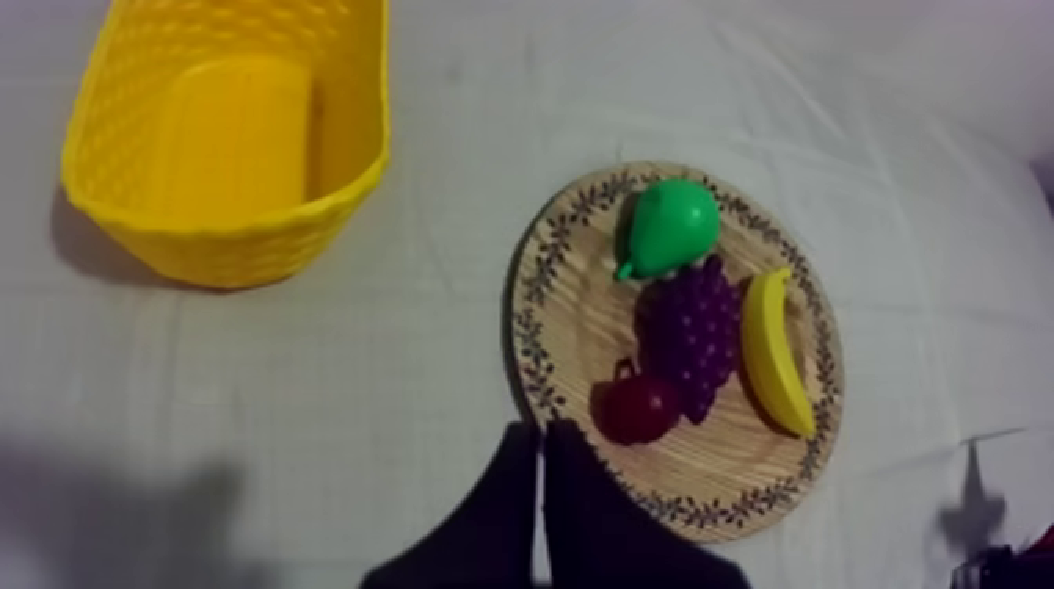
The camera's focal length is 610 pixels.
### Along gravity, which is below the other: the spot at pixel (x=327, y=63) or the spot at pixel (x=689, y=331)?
spot at pixel (x=327, y=63)

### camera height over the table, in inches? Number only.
15.4

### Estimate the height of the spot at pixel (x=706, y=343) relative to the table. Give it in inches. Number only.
1.9

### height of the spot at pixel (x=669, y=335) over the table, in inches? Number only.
1.2

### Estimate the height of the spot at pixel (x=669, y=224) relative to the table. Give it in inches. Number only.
2.0

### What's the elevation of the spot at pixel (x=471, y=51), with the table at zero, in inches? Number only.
0.0

